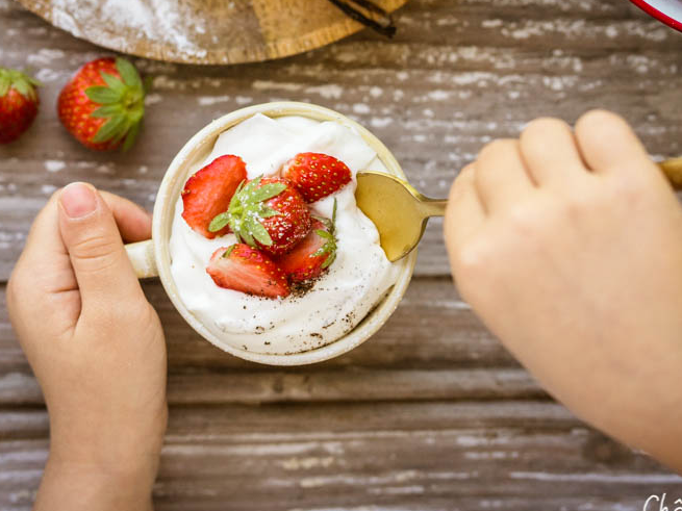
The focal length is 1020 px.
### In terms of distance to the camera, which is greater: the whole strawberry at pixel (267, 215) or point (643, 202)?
The whole strawberry at pixel (267, 215).

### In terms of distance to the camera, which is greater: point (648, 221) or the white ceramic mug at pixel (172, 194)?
The white ceramic mug at pixel (172, 194).

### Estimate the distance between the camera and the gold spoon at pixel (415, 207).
Approx. 13.5 inches.

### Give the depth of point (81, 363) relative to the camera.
Approx. 15.0 inches.

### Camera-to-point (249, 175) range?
Approx. 14.0 inches.

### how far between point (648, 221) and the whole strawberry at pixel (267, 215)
Approx. 4.7 inches.

